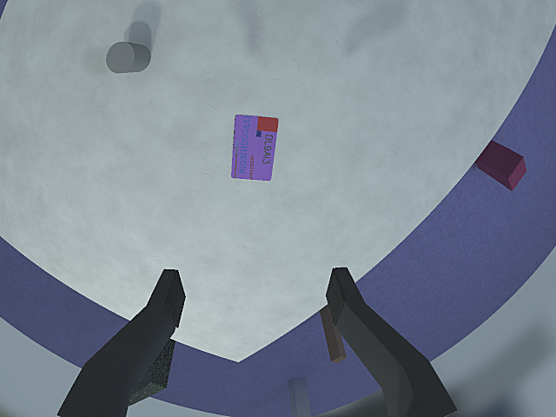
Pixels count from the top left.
What distance is point <367, 133> from the camera at, in cm? Answer in JSON. Answer: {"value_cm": 31.7}
Figure out whether the card at <254, 147> or point <260, 354> is nearer the camera. Answer in JSON. Answer: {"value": "card at <254, 147>"}
For the log: distance between the cylinder at <128, 57> and the card at <254, 147>, in cm? Answer in JSON. Answer: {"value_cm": 18.8}
Which one is farther, camera-wise: the cylinder at <128, 57> or point <92, 95>? Answer in JSON. Answer: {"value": "point <92, 95>"}
In this picture, how far from the camera is point <60, 225>, in cm? Answer in JSON. Answer: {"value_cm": 33.9}
Say the depth of point <261, 221>. (Unit: cm) Answer in JSON. Answer: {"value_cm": 37.2}
From the camera, how far is point <188, 214>, in cm? Answer in JSON. Answer: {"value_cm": 35.4}
